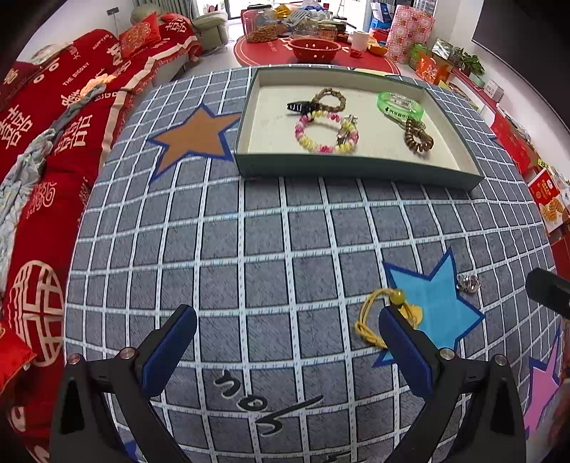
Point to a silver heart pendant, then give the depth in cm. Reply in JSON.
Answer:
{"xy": [469, 283], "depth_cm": 16.1}

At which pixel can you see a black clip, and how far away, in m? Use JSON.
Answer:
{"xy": [303, 107], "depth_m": 0.231}

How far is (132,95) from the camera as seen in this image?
0.684 meters

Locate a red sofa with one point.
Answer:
(66, 161)

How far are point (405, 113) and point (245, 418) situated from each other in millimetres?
384

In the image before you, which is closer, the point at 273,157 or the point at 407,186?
the point at 273,157

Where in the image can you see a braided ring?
(328, 98)

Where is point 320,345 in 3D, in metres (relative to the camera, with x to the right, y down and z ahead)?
(0.025, 0.076, 0.152)

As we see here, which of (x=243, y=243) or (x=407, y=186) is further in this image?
(x=407, y=186)

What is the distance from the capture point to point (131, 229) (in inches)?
7.60

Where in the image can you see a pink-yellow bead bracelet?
(326, 134)

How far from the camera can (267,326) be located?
0.519ft

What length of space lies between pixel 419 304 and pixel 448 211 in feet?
0.379

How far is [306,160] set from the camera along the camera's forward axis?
0.186 meters

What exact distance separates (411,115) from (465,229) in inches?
6.67

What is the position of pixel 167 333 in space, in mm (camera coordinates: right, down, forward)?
(-51, 38, 78)

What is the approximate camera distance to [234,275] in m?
0.174

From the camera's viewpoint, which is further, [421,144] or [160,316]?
[421,144]

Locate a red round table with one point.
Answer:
(268, 54)

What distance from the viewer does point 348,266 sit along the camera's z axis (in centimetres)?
17.5

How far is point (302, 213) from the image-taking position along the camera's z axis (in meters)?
0.194

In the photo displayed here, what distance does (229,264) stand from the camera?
0.581 feet

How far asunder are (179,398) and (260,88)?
0.403 meters
